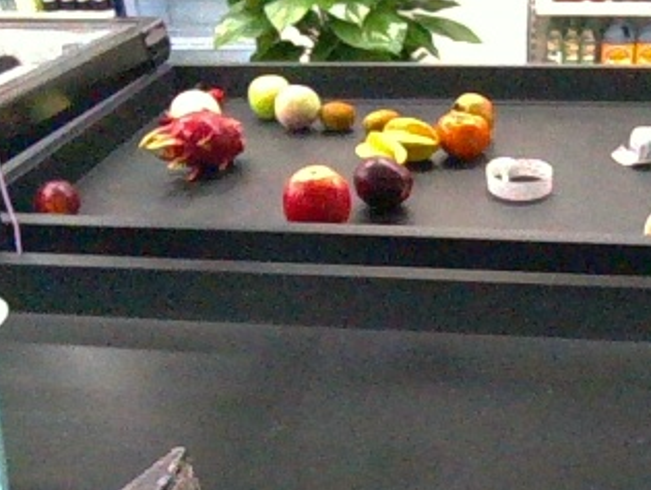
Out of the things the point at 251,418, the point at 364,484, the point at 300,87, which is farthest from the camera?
the point at 300,87

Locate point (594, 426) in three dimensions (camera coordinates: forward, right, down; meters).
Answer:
(0.728, 0.247, 0.168)

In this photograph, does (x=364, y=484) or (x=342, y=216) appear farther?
(x=342, y=216)

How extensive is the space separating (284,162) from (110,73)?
441 millimetres

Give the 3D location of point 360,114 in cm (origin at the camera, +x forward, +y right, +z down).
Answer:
(156.1, 6.9, -24.2)

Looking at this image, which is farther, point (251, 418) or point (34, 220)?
point (34, 220)

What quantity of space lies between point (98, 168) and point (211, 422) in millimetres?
758

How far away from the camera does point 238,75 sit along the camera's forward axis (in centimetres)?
171.7

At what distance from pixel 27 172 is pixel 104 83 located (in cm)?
37.9

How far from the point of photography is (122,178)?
139.0 cm

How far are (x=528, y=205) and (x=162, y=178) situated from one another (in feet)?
1.94

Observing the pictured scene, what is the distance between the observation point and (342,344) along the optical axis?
35.37 inches

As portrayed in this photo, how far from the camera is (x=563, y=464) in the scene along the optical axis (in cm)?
69.2

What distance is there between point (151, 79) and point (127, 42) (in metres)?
0.09

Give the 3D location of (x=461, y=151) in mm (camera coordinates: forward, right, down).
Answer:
(1305, 218, -148)

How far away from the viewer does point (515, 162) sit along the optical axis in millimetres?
1201

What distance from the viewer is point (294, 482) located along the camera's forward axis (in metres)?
0.72

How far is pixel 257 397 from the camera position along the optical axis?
2.726 ft

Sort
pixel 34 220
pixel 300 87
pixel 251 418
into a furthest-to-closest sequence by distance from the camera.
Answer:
pixel 300 87, pixel 34 220, pixel 251 418

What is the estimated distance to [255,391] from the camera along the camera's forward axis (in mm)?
842

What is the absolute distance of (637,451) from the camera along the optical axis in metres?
0.69

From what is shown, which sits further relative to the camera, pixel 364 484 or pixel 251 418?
pixel 251 418

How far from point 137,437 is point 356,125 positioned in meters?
0.85
